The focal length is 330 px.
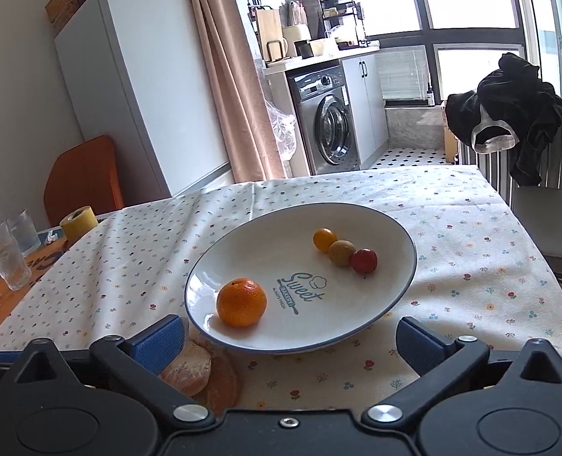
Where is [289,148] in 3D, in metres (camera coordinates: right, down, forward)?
(0.040, -0.395, 1.620)

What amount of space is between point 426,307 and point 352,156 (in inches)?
80.01

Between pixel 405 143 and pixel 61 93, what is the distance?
102.26 inches

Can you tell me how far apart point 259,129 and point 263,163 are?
5.89 inches

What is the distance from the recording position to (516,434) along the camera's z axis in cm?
3.9

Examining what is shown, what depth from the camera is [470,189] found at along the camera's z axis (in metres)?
0.394

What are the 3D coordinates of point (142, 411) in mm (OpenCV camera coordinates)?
(-27, 35, 53)

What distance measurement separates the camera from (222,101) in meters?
1.240

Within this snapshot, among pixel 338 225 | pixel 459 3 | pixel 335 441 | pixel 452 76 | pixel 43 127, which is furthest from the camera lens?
pixel 452 76

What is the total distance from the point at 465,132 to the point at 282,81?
94.6cm

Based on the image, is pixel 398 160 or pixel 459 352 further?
pixel 398 160

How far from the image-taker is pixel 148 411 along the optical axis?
5.3 centimetres

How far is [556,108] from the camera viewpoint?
732mm

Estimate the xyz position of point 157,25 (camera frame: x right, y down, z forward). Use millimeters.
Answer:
(-449, -732, 968)

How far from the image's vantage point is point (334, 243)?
0.316m

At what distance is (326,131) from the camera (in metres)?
1.887

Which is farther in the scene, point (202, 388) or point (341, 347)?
point (341, 347)

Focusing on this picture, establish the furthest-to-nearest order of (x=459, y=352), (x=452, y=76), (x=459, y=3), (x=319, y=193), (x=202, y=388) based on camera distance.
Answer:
(x=452, y=76) > (x=459, y=3) > (x=319, y=193) > (x=202, y=388) > (x=459, y=352)

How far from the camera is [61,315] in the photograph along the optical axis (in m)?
0.363

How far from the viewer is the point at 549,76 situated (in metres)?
1.281

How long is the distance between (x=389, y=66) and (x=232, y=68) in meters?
1.851

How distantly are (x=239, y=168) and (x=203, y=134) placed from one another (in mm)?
220

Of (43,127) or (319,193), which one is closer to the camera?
(319,193)
